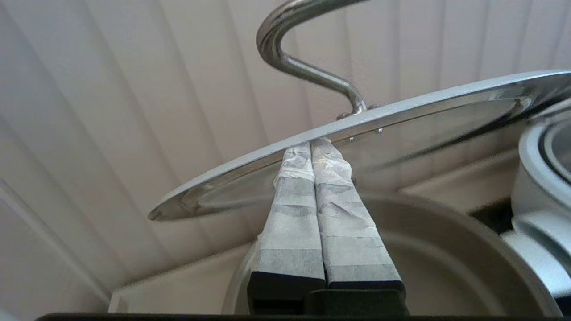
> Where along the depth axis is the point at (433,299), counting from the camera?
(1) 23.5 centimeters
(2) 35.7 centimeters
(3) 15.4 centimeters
(2)
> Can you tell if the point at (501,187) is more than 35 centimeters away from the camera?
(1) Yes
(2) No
(1)
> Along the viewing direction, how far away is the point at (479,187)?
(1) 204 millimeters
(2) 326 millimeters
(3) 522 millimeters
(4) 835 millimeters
(3)
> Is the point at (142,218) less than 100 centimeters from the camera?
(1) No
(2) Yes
(2)
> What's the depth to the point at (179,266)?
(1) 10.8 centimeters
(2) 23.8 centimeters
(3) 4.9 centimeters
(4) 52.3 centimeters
(4)
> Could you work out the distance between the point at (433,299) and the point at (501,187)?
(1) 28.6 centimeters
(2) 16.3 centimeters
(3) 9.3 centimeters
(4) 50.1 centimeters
(1)
